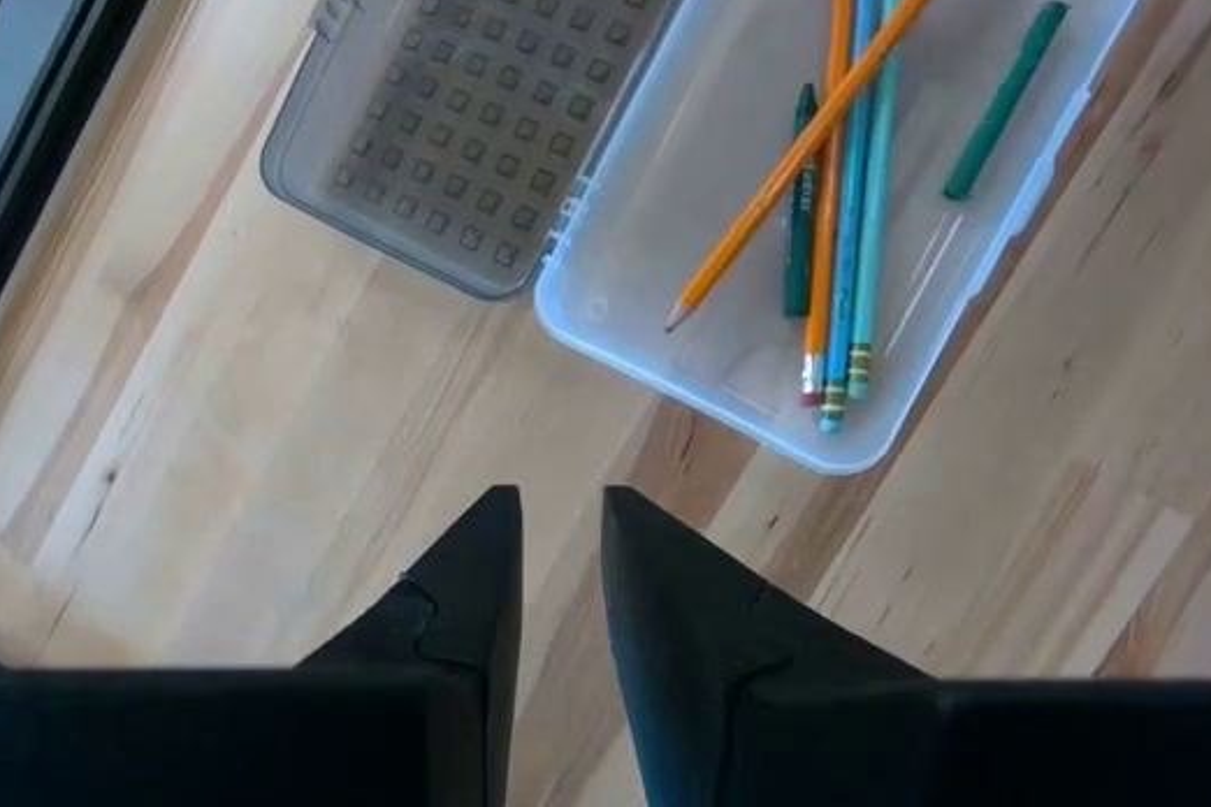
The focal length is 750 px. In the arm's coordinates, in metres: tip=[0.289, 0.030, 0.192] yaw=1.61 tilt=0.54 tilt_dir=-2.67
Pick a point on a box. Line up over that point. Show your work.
Box: pixel (706, 339)
Spot straight below the gripper: (651, 508)
Error right in the image ≈ 0.023 m
Error up in the image ≈ 0.065 m
Image right, in the arm's axes = (cos(yaw), sin(yaw)) = (cos(1.61), sin(1.61)) = (-0.039, 0.999)
Image up, in the arm's axes = (-sin(yaw), cos(yaw)) = (-0.999, -0.039)
Move = error right × image right + error up × image up = 0.023 × (-0.039, 0.999) + 0.065 × (-0.999, -0.039) = (-0.066, 0.020) m
New position = tip + move = (0.289, 0.030) + (-0.066, 0.020) = (0.223, 0.050) m
Distance to move = √((-0.066)² + 0.020²) = 0.069 m
Lined up before moving (within 0.02 m)? 0.069 ≥ 0.02, so no
